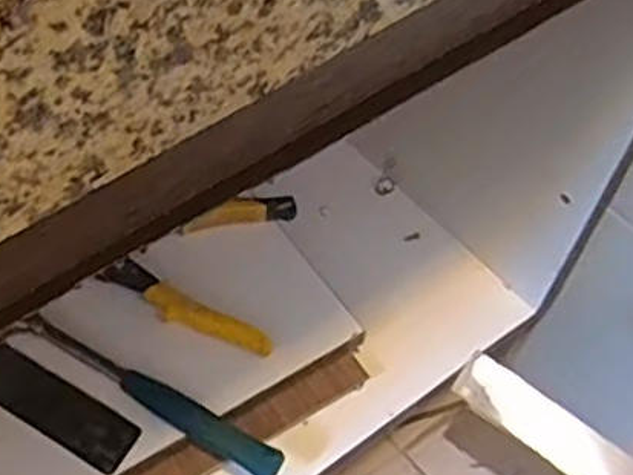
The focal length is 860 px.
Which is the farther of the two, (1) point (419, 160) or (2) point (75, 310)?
(1) point (419, 160)

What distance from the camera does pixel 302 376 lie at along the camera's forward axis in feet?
2.300

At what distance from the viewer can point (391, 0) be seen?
8.96 inches

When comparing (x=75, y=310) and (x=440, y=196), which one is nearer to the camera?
(x=75, y=310)

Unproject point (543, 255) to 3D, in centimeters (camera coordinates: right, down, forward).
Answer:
(17.5, 1.3, 72.8)

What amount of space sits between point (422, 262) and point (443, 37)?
1.583 feet

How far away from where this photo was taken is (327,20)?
21.5 cm

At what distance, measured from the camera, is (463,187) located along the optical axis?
74.8 cm

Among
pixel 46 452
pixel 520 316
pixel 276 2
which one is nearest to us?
pixel 276 2

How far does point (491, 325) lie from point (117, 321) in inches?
12.40

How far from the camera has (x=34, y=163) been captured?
178 millimetres

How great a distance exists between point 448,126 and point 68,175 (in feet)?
1.823

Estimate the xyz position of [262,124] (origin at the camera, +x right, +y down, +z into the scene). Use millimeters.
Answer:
(-19, -39, 300)

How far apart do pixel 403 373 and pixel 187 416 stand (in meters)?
0.190

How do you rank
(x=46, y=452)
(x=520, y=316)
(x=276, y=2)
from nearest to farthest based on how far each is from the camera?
1. (x=276, y=2)
2. (x=46, y=452)
3. (x=520, y=316)

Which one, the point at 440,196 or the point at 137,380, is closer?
the point at 137,380

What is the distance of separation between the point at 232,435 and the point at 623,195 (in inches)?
12.79

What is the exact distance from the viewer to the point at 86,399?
644mm

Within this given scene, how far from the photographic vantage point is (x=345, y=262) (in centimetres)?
79.8

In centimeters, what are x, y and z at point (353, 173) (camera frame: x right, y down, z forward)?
(3.2, -6.1, 83.4)

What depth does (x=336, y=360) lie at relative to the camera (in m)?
0.717

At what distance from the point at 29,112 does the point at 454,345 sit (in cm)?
61.9

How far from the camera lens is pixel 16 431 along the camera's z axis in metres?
0.630
